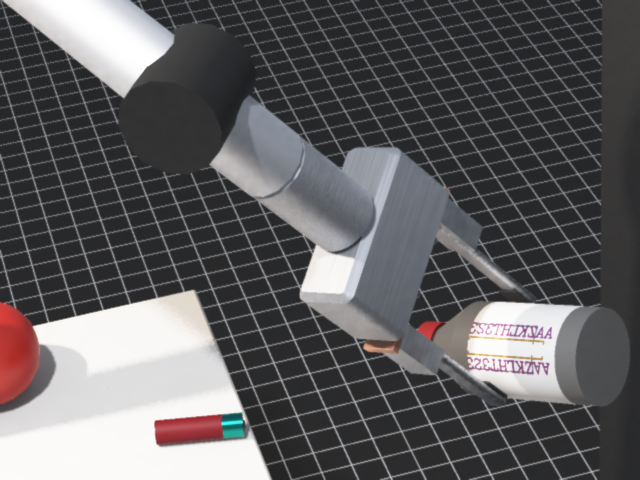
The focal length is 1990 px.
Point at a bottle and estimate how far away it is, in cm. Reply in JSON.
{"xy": [539, 350], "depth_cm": 118.3}
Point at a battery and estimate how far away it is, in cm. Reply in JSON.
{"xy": [199, 428], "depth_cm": 145.0}
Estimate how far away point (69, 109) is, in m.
3.20
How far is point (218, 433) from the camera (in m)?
1.45
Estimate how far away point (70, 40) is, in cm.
102.3
